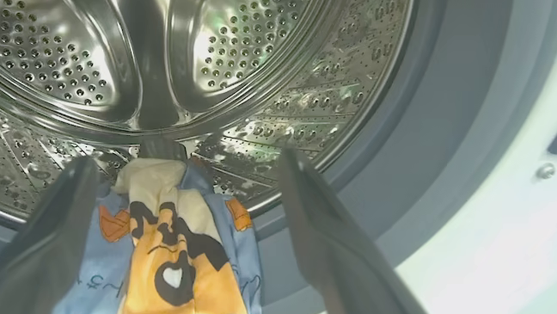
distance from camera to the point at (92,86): 19 inches
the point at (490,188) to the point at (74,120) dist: 18 inches
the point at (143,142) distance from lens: 21 inches
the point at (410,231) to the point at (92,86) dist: 16 inches
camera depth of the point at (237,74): 21 inches
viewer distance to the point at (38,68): 18 inches
